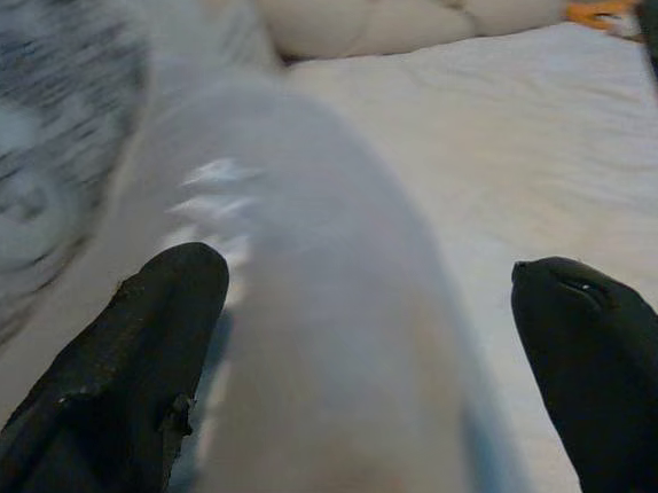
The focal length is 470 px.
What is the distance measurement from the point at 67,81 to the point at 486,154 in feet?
1.63

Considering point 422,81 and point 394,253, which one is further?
point 422,81

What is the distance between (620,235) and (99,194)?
17.56 inches

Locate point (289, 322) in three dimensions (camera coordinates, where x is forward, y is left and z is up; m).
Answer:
(0.122, 0.010, -0.020)

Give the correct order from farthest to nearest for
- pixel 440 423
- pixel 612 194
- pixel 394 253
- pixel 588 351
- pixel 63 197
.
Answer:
pixel 612 194, pixel 63 197, pixel 394 253, pixel 440 423, pixel 588 351

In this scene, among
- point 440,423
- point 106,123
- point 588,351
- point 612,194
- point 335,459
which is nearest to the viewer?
point 588,351

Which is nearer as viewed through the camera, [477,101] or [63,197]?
[63,197]

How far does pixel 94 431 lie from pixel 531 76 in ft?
3.02

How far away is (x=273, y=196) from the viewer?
0.515ft

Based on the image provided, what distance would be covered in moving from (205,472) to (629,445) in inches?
2.82

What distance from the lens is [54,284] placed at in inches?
7.45

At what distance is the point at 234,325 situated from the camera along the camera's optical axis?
11.6 cm

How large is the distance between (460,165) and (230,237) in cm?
49.5

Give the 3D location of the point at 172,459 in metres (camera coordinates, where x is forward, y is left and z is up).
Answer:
(0.076, 0.025, -0.035)

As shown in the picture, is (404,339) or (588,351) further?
(404,339)

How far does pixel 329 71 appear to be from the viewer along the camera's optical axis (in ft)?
3.06

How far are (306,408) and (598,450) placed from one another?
0.196 ft

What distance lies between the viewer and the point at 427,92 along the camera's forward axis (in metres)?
0.81

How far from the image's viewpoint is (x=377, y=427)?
0.379 ft

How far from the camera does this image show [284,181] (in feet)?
0.55

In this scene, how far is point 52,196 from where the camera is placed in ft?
0.68

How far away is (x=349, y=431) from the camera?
110mm

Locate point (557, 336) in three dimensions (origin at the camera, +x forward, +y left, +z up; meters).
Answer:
(0.084, -0.041, -0.016)
